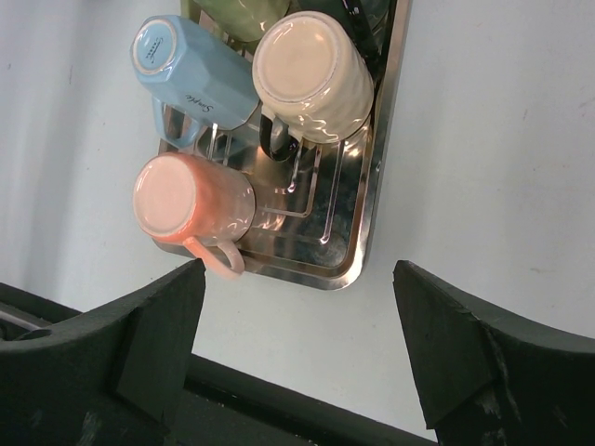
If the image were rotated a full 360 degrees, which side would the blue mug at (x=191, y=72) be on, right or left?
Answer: left
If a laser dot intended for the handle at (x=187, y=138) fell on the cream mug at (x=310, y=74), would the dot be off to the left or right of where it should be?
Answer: right
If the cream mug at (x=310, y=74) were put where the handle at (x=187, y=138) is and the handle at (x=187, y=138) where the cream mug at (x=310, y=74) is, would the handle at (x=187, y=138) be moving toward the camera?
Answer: yes
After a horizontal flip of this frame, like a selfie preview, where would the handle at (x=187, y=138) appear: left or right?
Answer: right
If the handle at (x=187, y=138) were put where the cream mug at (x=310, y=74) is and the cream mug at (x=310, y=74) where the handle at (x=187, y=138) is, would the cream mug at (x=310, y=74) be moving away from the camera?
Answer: yes
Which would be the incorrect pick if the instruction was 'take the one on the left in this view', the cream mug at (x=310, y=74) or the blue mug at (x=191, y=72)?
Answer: the cream mug
